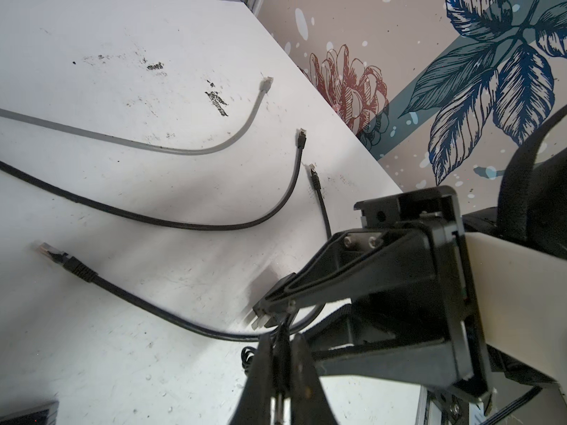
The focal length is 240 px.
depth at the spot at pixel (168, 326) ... 21.4 cm.
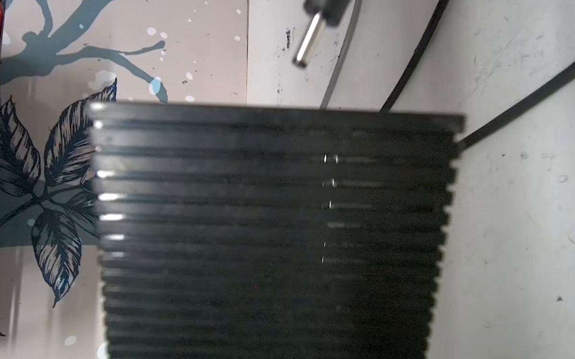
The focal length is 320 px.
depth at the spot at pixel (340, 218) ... 6.0 cm.
